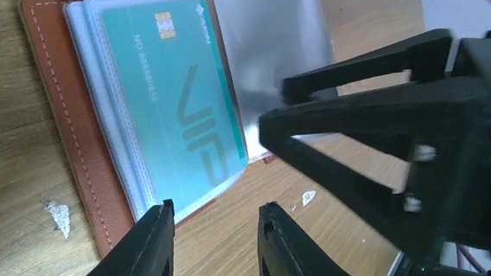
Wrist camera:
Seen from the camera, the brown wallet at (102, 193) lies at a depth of 0.130 m.
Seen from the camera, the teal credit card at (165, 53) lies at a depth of 0.141 m.
